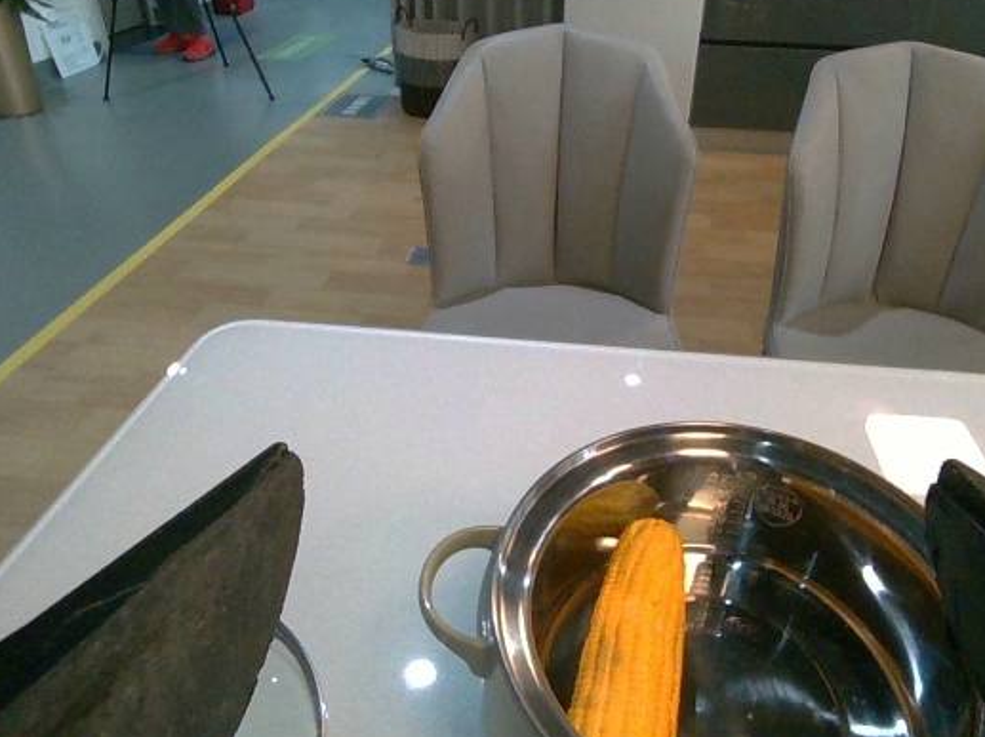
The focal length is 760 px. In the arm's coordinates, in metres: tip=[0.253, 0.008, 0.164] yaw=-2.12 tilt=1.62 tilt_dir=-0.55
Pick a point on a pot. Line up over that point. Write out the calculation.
Pot: at (505, 715)
Where the gripper would land: below the image
Error right in the image ≈ -0.017 m
Error up in the image ≈ 0.133 m
Image right, in the arm's axes = (cos(yaw), sin(yaw)) = (cos(-2.12), sin(-2.12)) = (-0.522, -0.853)
Image up, in the arm's axes = (-sin(yaw), cos(yaw)) = (0.853, -0.522)
Move = error right × image right + error up × image up = -0.017 × (-0.522, -0.853) + 0.133 × (0.853, -0.522) = (0.122, -0.055) m
Goal = tip + move = (0.253, 0.008) + (0.122, -0.055) = (0.375, -0.047) m
Distance to move = √(0.122² + (-0.055)²) = 0.134 m
Lined up already (within 0.02 m)? 0.134 ≥ 0.02, so no
